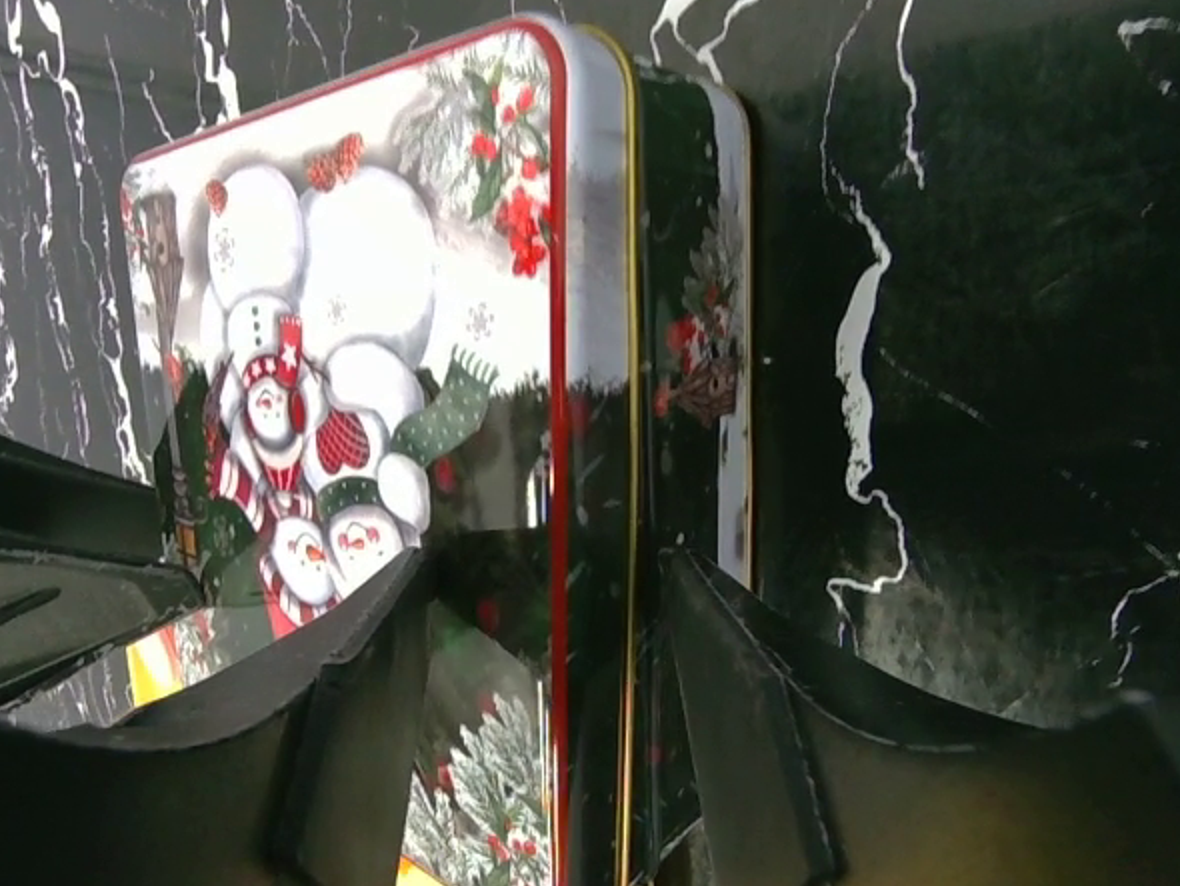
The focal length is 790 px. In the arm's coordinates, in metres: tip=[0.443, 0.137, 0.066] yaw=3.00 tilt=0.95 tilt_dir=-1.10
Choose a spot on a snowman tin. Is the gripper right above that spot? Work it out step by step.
Snowman tin: at (443, 283)
Where the gripper would land: (550, 568)
Gap right in the image ≈ -0.016 m
Gap up in the image ≈ 0.053 m
Image right, in the arm's axes = (cos(yaw), sin(yaw)) = (cos(3.00), sin(3.00)) = (-0.990, 0.141)
Image up, in the arm's axes = (-sin(yaw), cos(yaw)) = (-0.141, -0.990)
Move = gap right · image right + gap up · image up = -0.016 · (-0.990, 0.141) + 0.053 · (-0.141, -0.990) = (0.008, -0.055) m
Goal = tip + move = (0.443, 0.137) + (0.008, -0.055) = (0.451, 0.082) m
Length of the move = √(0.008² + (-0.055)²) = 0.056 m
Lined up (within 0.02 m)? 0.056 ≥ 0.02, so no
